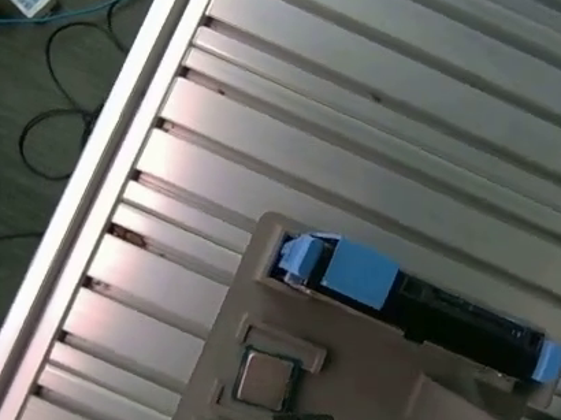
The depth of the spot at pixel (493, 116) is 39.4 cm.
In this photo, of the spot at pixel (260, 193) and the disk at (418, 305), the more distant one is the spot at pixel (260, 193).
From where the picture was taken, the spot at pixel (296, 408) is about 35.3 cm away.
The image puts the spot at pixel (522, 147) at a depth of 39.3 cm.
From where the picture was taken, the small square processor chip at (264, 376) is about 34.6 cm away.
